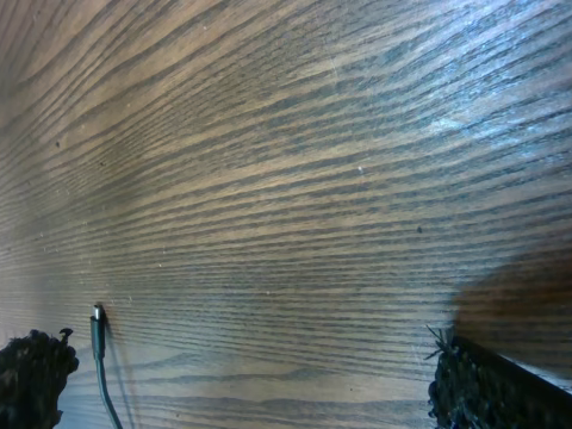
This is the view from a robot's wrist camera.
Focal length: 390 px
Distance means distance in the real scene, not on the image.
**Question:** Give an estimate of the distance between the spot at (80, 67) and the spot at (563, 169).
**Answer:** 17.8 centimetres

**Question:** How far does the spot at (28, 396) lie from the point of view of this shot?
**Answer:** 7.6 centimetres

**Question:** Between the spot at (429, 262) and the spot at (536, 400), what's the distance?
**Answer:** 4.1 centimetres

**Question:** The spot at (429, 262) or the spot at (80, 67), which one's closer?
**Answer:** the spot at (429, 262)

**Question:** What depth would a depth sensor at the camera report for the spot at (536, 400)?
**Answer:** 6.8 centimetres

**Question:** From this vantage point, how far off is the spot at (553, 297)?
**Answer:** 9.1 centimetres

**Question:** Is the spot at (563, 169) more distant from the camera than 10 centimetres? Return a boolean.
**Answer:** false

